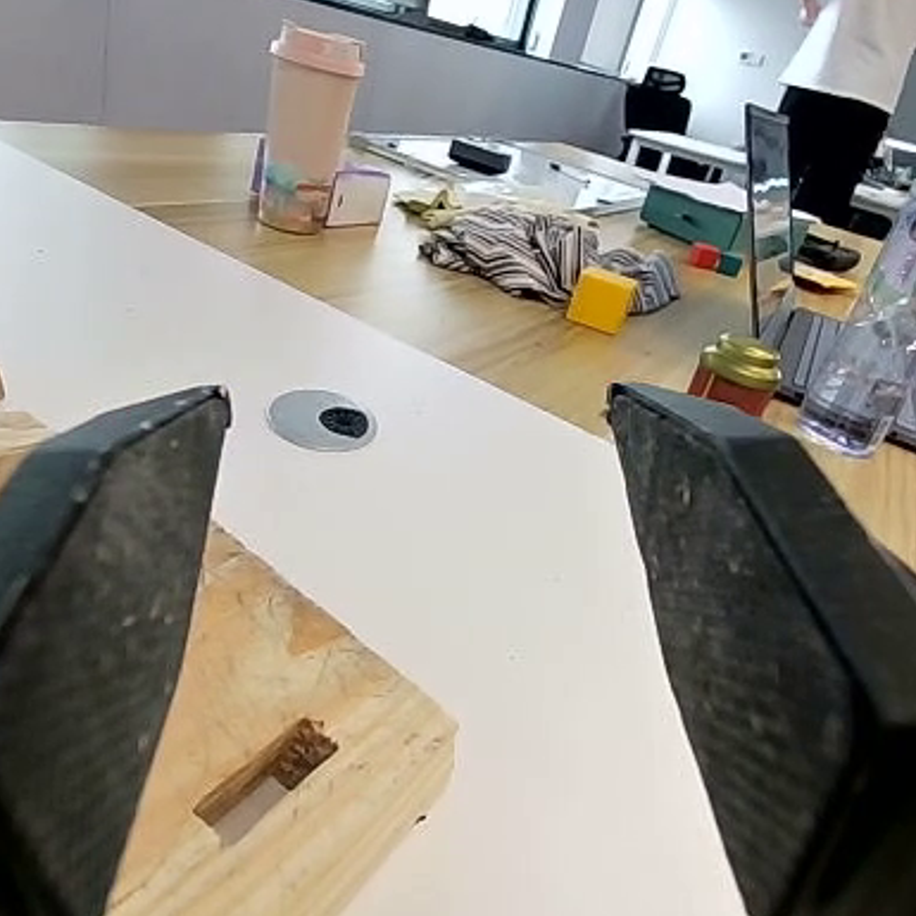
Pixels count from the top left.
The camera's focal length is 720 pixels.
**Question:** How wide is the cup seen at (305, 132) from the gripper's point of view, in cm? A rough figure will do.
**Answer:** Somewhere near 7 cm.

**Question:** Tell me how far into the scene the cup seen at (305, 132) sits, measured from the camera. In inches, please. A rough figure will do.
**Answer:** 27 in.

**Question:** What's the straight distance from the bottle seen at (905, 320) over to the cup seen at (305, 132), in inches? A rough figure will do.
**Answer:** My estimate is 20 in.

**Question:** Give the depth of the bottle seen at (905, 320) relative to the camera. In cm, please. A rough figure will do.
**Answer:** Close to 51 cm.

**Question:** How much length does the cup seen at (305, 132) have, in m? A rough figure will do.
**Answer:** Roughly 0.18 m.

